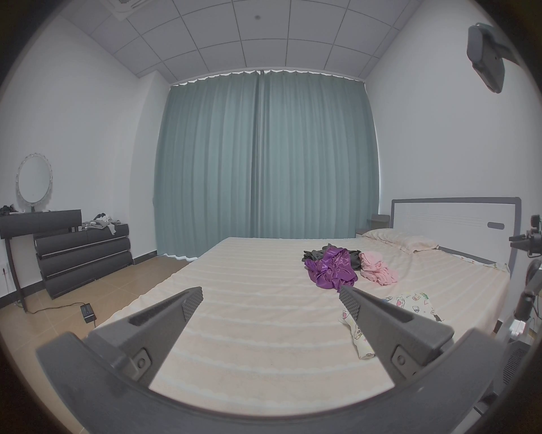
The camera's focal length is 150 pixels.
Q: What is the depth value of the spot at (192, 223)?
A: 1.89 m
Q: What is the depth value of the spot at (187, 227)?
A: 1.90 m
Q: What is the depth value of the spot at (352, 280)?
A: 0.56 m
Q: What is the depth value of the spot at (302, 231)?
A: 1.84 m
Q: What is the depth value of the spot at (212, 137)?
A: 1.78 m
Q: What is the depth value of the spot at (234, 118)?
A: 1.75 m
